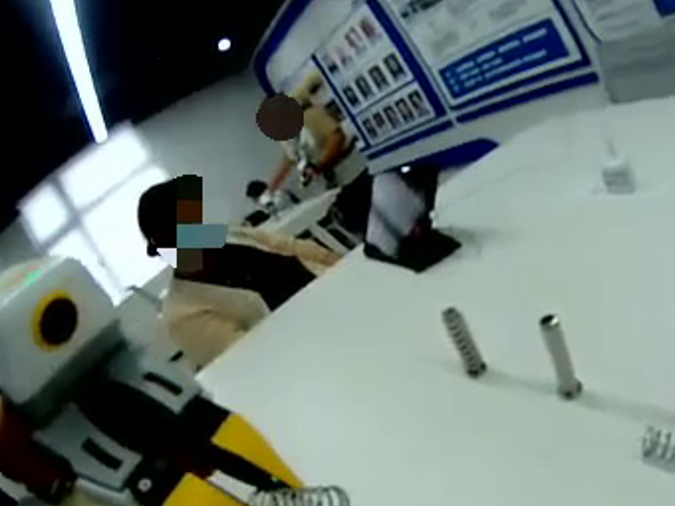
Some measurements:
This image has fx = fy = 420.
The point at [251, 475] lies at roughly 0.16 m from the camera.
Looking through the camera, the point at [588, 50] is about 1.71 m away.
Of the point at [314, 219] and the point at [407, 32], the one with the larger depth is the point at [407, 32].
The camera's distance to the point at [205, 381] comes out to 0.64 m.
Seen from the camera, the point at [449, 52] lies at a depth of 2.47 m.
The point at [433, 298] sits 0.45 m from the camera.
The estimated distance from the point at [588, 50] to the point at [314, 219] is 1.73 m.
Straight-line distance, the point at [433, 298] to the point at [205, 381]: 0.40 m.
